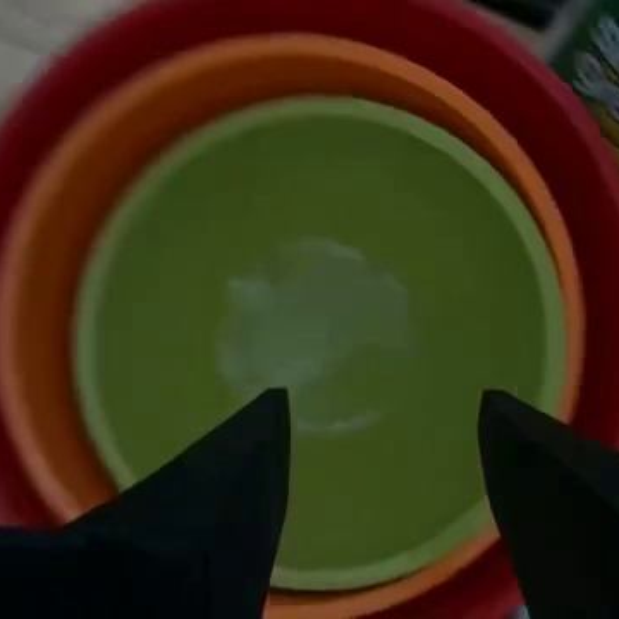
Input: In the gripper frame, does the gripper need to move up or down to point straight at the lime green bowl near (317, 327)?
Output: down
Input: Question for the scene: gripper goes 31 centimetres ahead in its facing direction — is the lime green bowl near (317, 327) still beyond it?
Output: nope
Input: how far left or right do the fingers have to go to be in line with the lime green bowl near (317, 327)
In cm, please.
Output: 1.6 centimetres left
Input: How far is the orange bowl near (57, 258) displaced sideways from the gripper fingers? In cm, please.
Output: 11.7 centimetres left
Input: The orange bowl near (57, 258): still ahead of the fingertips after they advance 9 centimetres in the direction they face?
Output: yep
